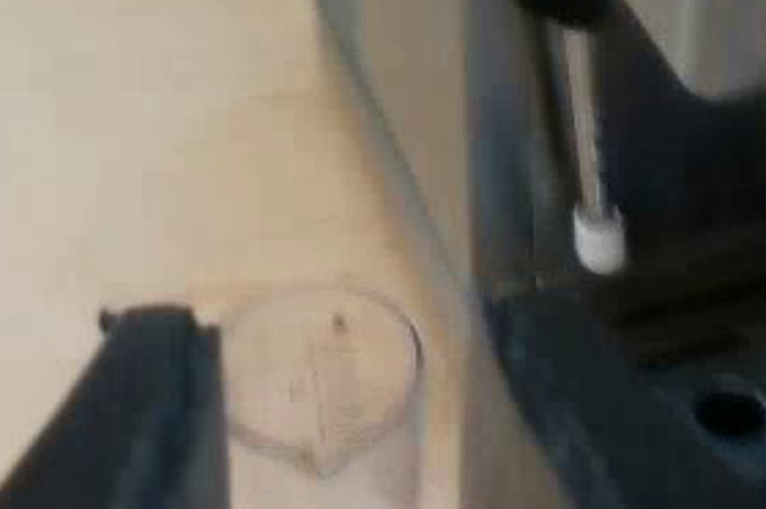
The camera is 16.6 inches above the tabletop.
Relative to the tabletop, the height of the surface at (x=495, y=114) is 4.9 inches.
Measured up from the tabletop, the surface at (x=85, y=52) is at 0.0 inches.
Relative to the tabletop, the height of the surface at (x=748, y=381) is 2.2 inches.
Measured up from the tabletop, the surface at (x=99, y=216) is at 0.0 inches.
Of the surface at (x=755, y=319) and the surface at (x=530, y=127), the surface at (x=755, y=319) is lower.
